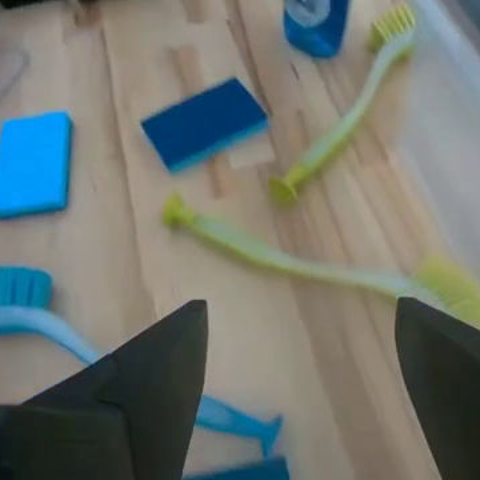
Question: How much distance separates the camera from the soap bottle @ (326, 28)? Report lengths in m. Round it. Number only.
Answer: 0.42

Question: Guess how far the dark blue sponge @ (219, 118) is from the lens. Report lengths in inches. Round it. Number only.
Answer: 16

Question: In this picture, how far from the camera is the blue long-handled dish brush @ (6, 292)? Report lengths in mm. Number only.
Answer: 316

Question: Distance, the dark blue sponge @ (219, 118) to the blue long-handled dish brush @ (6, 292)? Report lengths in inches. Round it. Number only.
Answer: 9

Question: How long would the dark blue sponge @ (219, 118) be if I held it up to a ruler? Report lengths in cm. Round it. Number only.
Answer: 10

